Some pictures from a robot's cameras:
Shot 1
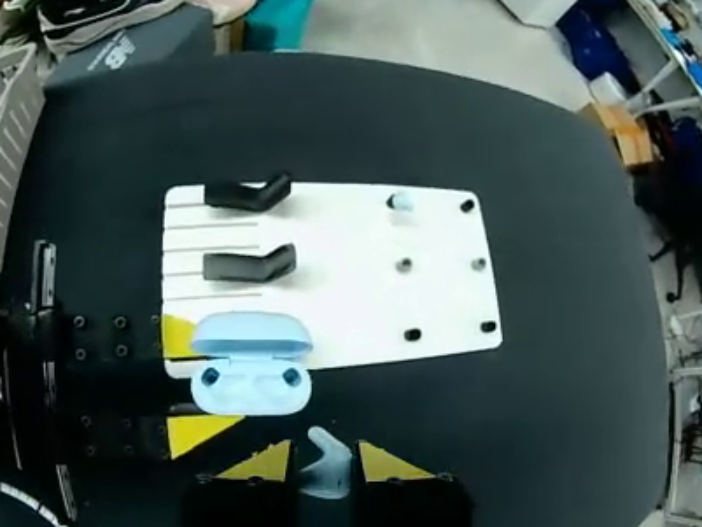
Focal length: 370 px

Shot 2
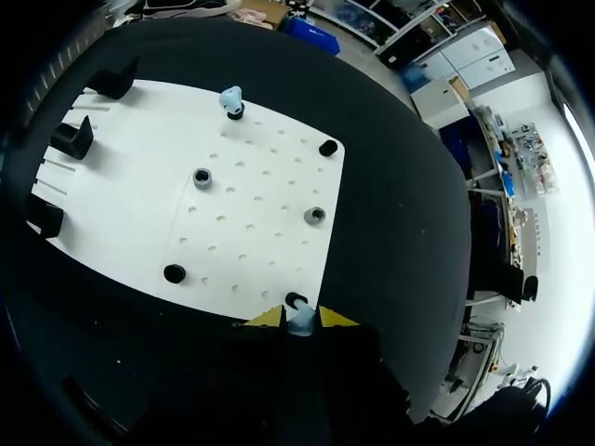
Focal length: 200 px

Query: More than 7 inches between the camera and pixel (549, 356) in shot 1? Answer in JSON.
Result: {"answer": true}
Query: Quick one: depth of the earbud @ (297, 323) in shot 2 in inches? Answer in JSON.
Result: {"answer_in": 3.5}
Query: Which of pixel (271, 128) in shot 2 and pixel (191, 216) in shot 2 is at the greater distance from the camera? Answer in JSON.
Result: {"answer": "pixel (271, 128) in shot 2"}
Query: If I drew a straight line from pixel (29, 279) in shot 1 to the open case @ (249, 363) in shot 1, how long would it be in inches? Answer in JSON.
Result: {"answer_in": 10.4}
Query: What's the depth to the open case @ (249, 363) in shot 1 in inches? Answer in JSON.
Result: {"answer_in": 5.5}
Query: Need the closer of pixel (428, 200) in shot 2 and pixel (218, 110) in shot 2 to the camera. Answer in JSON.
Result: {"answer": "pixel (218, 110) in shot 2"}
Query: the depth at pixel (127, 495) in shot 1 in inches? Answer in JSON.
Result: {"answer_in": 8.4}
